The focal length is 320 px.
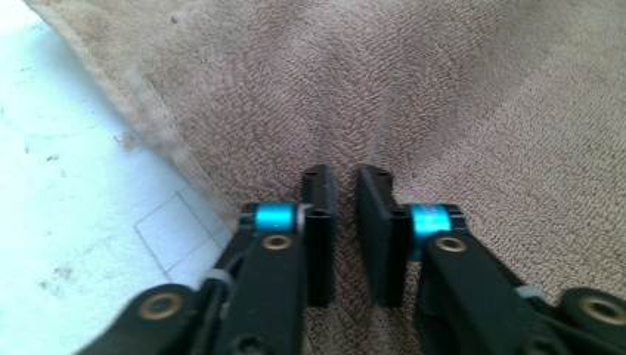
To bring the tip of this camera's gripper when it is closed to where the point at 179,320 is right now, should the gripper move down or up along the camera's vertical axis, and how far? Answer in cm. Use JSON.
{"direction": "down", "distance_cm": 1.8}

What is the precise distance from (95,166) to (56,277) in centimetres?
4.6

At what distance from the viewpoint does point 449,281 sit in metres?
0.059

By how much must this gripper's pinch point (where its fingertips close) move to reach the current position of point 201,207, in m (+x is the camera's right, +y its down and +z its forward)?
(-0.050, 0.004, 0.001)

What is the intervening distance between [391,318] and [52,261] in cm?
11.9

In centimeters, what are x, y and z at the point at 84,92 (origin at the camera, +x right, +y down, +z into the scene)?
(-11.1, -4.1, 15.6)

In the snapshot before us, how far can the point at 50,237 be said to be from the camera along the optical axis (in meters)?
0.119

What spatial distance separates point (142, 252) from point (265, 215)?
0.062 meters

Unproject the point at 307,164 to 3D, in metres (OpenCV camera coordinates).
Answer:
(-0.001, -0.004, 0.104)

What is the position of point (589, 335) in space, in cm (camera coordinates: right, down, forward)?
(4.5, 2.6, 5.2)

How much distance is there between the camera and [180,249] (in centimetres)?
11.5

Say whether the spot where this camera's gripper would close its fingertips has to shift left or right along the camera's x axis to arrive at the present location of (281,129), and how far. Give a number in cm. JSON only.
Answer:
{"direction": "left", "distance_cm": 2.1}

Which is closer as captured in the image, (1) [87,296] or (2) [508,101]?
(1) [87,296]

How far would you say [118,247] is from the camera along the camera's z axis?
11.6 centimetres

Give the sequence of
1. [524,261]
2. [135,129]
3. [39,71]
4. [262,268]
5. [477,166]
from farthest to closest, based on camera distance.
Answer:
[39,71]
[135,129]
[477,166]
[524,261]
[262,268]

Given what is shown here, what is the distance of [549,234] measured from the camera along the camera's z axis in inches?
3.81

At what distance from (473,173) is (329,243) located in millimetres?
65

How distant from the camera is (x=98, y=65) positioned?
14.0 centimetres

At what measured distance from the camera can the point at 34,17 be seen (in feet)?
0.615

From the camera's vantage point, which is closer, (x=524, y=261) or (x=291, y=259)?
(x=291, y=259)

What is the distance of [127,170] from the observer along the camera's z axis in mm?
133

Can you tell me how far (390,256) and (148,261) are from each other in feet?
0.283

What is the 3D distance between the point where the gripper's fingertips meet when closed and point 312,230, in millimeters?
38

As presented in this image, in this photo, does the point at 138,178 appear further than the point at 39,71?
No

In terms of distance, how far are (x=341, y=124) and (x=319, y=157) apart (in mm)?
14

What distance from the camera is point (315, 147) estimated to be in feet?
0.354

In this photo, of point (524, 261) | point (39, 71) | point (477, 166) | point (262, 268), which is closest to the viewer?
point (262, 268)
